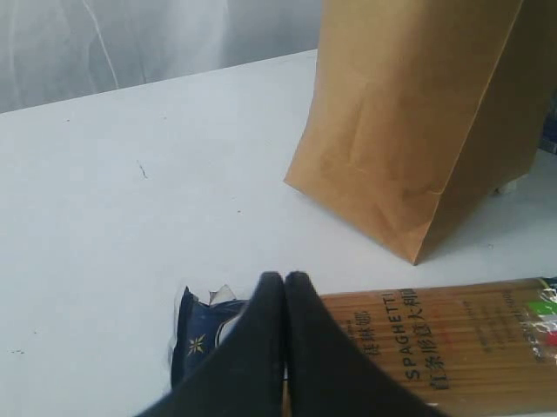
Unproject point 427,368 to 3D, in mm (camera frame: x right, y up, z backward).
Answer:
(86, -103, -248)

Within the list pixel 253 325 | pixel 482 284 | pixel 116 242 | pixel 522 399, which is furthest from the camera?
pixel 116 242

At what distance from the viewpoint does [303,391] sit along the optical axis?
2.56 inches

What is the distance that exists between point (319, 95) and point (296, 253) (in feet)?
0.440

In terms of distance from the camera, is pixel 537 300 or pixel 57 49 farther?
pixel 57 49

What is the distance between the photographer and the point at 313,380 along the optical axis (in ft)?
0.223

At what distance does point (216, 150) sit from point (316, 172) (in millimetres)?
202

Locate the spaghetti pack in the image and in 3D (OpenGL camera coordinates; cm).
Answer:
[435, 339], at (9.6, -9.1, -26.2)

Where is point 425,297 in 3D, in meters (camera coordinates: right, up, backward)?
(0.099, -0.073, -0.287)

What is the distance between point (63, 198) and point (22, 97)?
0.362 metres

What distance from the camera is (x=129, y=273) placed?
353mm

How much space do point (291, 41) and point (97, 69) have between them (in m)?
0.353

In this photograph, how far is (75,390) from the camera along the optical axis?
27.0 centimetres

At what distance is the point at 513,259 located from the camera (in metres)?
0.344

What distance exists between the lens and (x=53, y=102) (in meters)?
0.730

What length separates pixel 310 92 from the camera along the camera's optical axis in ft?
2.091

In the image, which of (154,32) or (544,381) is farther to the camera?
(154,32)

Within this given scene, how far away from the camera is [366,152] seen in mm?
300
